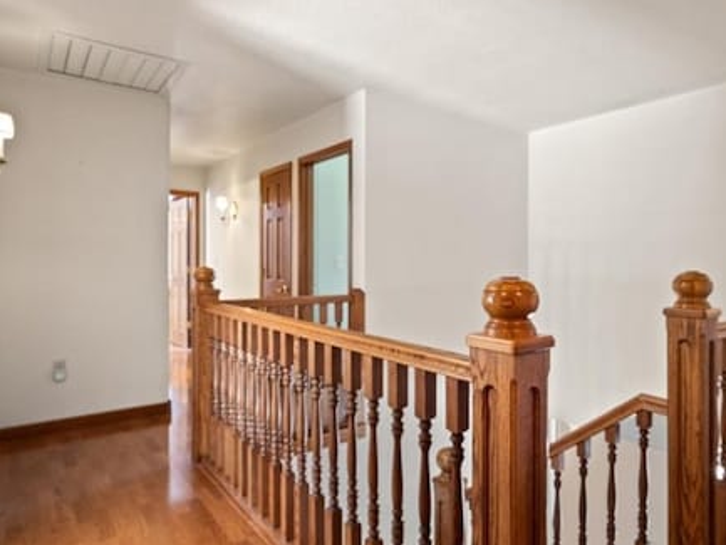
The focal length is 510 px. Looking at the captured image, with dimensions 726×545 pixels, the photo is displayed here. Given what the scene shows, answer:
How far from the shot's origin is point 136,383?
376cm

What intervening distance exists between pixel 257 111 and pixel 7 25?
5.65ft

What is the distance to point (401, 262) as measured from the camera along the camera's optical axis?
12.0 feet

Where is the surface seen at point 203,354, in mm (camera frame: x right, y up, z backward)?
(-844, -438, -2844)

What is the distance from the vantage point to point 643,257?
11.6 ft

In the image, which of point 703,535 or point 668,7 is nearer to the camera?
point 703,535

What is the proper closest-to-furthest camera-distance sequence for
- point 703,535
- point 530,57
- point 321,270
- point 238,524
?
1. point 703,535
2. point 238,524
3. point 530,57
4. point 321,270

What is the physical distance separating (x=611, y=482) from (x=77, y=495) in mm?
2519

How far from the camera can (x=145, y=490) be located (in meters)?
2.60

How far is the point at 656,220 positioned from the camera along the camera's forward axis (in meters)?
3.46

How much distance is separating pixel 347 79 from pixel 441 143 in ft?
2.91

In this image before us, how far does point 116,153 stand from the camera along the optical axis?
3672 mm

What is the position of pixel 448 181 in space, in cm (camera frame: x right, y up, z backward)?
(66, 69, -389)

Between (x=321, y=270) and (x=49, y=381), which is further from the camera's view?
(x=321, y=270)

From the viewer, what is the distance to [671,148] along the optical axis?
3.35m

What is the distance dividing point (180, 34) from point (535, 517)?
2828mm

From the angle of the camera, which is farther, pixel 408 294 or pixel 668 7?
pixel 408 294

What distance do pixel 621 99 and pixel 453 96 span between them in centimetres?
117

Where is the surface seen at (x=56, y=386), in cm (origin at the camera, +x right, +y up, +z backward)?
(-197, -73, -351)

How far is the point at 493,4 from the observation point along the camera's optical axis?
2.33 m

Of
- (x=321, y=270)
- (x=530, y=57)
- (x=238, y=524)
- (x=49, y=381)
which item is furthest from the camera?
(x=321, y=270)

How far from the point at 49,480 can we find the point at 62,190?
1795 mm

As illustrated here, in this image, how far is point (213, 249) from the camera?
6613mm
